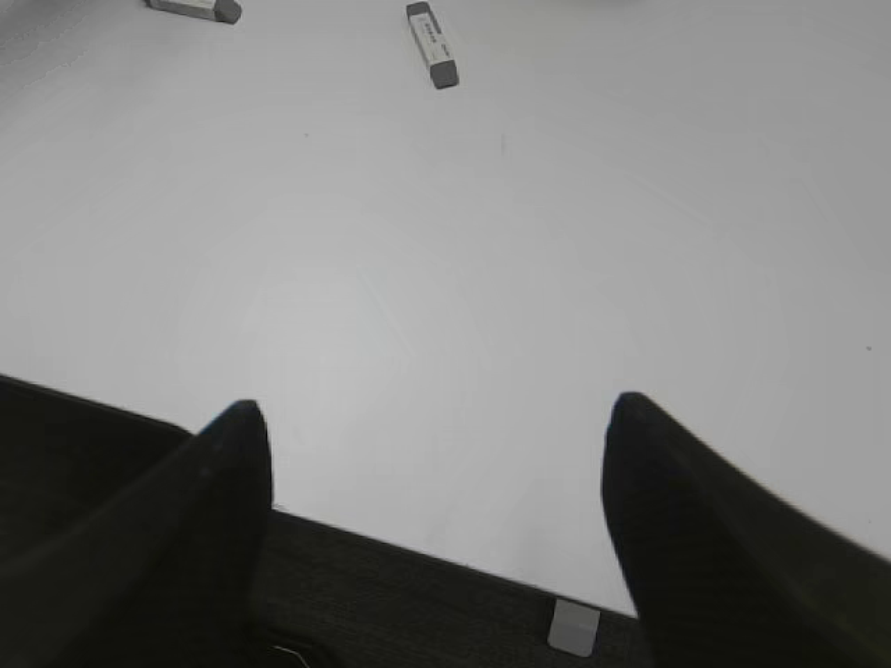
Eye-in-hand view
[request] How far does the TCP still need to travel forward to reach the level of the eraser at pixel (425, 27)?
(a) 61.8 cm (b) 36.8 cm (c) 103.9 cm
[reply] (b)
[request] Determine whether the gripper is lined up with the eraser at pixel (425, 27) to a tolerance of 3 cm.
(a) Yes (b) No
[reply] (b)
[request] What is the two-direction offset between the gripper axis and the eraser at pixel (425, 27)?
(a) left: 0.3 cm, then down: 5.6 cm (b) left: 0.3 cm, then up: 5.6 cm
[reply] (b)
